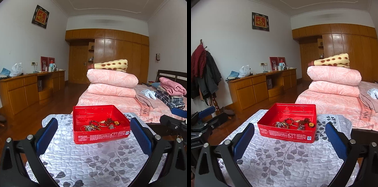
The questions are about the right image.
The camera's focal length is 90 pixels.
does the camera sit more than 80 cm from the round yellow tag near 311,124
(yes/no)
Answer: no
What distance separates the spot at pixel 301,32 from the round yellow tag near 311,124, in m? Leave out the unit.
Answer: 3.999
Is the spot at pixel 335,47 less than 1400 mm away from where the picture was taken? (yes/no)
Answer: no
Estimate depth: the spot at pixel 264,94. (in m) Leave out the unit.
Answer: 2.060
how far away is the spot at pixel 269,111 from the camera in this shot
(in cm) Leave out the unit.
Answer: 47.6
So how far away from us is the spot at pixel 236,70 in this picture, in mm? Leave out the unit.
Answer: 1853
